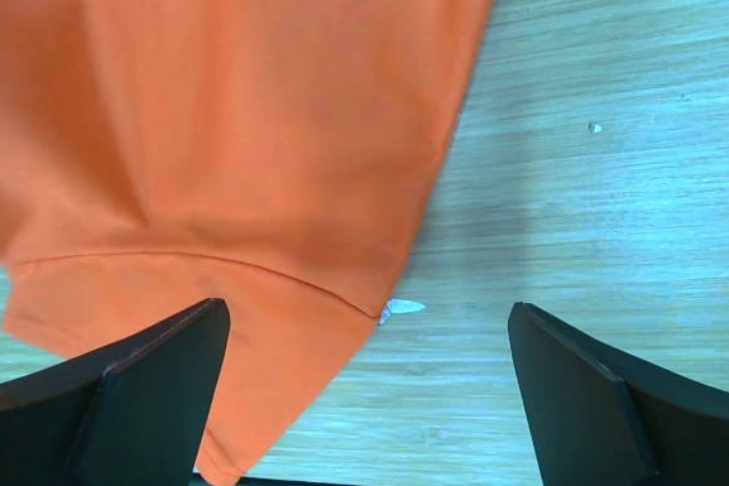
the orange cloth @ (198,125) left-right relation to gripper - left
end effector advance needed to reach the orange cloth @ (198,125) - 10.3 centimeters
